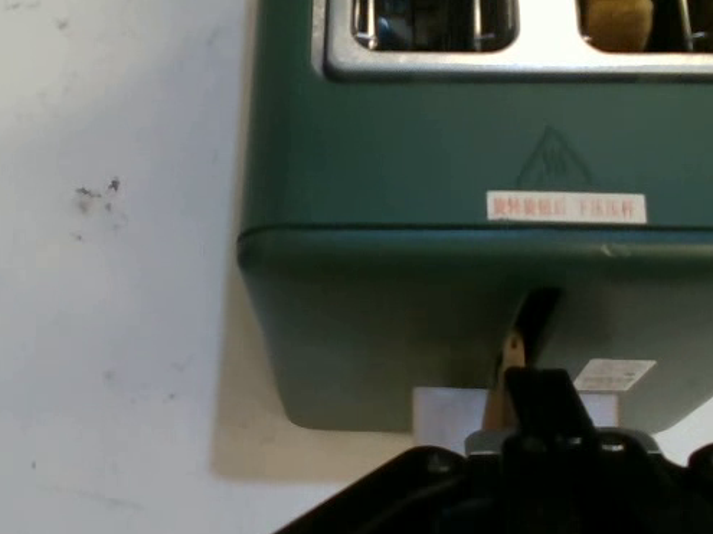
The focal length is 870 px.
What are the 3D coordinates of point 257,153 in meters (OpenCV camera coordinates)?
(-0.020, -0.023, 0.173)

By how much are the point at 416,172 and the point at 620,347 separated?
73 mm

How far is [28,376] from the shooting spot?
0.32m

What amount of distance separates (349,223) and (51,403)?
0.19m

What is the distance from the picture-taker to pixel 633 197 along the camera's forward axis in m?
0.17

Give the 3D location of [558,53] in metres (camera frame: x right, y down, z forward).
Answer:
(0.041, -0.043, 0.176)

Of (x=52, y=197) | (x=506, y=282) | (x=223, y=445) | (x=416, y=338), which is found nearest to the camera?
(x=506, y=282)

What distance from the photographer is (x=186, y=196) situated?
344 mm

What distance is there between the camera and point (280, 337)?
0.20 m

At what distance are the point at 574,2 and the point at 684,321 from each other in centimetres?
7.3

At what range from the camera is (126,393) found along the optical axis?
0.31 m

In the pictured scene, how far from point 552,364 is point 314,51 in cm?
10.0

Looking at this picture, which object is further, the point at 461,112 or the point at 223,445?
the point at 223,445

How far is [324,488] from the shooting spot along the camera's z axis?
0.977ft

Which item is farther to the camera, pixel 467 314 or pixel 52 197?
pixel 52 197

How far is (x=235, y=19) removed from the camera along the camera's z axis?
0.38 m

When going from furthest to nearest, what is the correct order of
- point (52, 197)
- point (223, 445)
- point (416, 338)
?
point (52, 197), point (223, 445), point (416, 338)

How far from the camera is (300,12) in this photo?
18.3 centimetres

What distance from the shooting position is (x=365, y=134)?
0.17 metres

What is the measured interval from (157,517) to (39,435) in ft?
0.17

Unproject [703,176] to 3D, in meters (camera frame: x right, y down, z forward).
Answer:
(0.067, -0.018, 0.167)

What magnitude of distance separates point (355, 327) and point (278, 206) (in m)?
0.04
